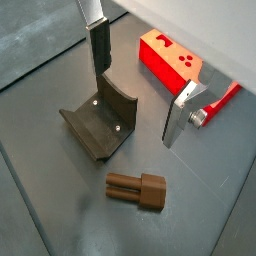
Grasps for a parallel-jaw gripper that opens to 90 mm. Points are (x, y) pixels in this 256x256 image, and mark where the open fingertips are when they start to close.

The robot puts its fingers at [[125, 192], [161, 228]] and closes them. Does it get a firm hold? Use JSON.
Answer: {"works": false, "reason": "slips"}

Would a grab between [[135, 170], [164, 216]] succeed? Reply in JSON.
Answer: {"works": false, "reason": "blocked"}

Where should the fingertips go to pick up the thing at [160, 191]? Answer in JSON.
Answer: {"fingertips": [[134, 177], [169, 211]]}

